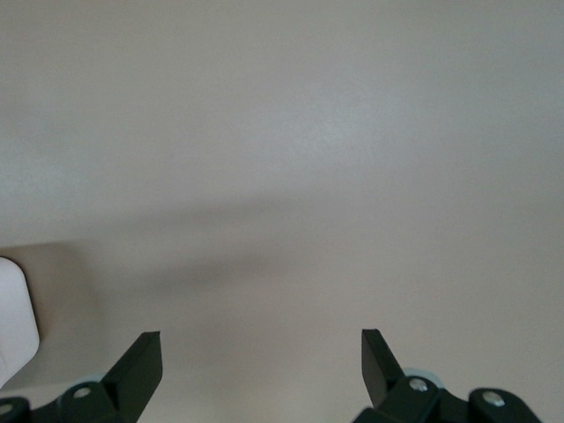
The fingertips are 16 inches off the table.
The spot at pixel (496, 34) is 0 inches above the table.
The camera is 23 inches above the table.
